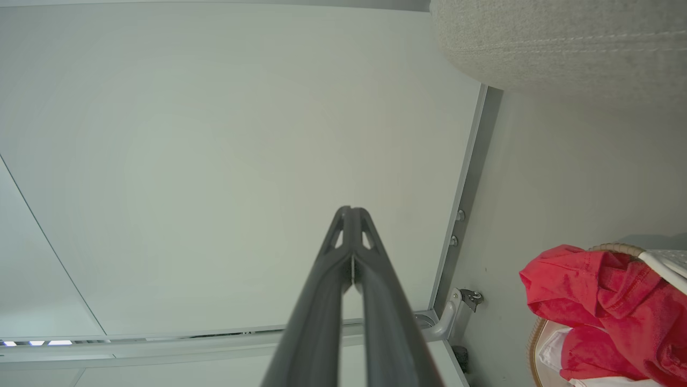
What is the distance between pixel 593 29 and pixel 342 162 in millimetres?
563

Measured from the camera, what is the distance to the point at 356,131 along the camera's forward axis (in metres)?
0.657

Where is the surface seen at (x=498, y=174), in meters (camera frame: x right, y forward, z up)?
(0.416, 0.700, 0.051)

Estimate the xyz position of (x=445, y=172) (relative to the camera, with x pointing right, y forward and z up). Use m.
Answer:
(0.288, 0.735, 0.059)

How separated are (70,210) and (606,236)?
1178mm

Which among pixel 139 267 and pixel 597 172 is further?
pixel 139 267

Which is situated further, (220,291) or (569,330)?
(220,291)

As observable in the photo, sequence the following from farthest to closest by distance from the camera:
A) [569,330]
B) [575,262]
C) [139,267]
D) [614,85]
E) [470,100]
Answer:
1. [139,267]
2. [470,100]
3. [569,330]
4. [575,262]
5. [614,85]

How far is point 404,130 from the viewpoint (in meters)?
0.669

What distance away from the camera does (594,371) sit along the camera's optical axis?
0.313 metres

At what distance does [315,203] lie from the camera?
2.409 feet

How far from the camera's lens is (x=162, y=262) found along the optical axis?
0.759 m

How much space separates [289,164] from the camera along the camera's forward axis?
2.214 feet

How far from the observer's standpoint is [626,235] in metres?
0.399

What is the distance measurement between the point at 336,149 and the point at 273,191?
20.0cm

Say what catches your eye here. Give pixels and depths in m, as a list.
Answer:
- clothing (607, 307): 0.270 m

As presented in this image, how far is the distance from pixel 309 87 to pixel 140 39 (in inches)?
13.94

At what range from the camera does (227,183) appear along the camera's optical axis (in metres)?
0.675
